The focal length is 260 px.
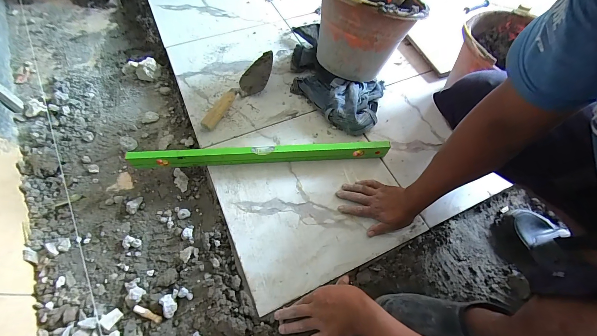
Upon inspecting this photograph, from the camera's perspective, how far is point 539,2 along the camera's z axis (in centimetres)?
154.0

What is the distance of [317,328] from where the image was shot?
0.45 metres

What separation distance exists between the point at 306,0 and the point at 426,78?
0.51m

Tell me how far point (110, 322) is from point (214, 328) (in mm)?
192

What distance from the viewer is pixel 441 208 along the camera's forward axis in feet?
2.01

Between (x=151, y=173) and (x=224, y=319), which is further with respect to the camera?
(x=151, y=173)

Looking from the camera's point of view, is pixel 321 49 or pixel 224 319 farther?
pixel 321 49

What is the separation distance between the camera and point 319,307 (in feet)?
1.47

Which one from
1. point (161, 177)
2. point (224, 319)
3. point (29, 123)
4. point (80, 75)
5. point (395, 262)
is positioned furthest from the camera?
point (80, 75)

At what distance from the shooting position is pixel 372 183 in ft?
2.00

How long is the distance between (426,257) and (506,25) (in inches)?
25.13

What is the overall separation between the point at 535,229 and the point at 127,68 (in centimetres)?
120.2

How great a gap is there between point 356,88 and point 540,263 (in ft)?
1.86

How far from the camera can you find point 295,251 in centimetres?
54.3

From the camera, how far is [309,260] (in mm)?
537

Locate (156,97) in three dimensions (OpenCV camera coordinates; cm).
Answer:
(-43.1, -21.2, 79.7)

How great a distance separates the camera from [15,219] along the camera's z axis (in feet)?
1.81

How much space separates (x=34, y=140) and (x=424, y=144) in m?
1.01

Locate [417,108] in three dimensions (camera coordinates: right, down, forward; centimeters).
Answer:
(33.9, -16.9, 75.0)

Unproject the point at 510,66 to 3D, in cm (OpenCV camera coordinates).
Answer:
(24.9, -11.9, 30.9)

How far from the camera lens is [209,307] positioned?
0.50 metres

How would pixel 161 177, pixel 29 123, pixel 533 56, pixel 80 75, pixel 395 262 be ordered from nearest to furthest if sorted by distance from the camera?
1. pixel 533 56
2. pixel 395 262
3. pixel 161 177
4. pixel 29 123
5. pixel 80 75

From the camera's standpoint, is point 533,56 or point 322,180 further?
point 322,180
